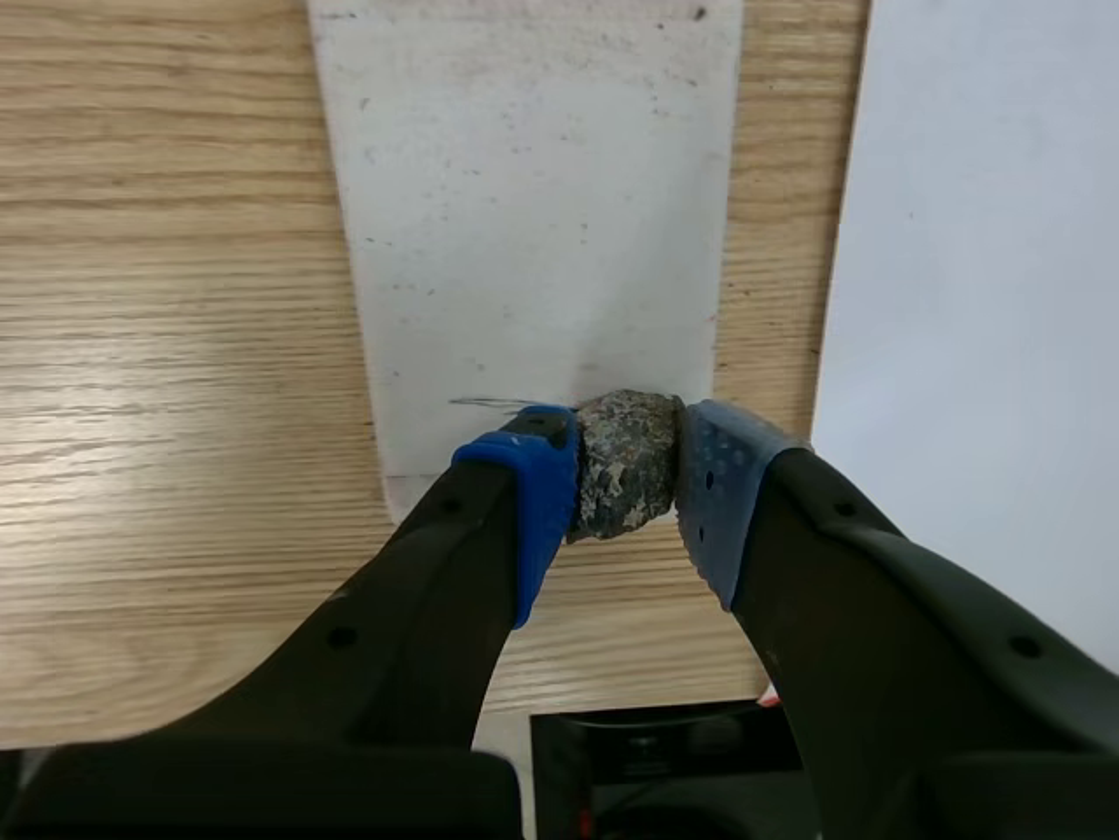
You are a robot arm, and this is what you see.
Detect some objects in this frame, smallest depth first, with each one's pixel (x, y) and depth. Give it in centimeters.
- white rectangular board: [534, 193]; 10.3 cm
- white rectangular board: [969, 385]; 13.9 cm

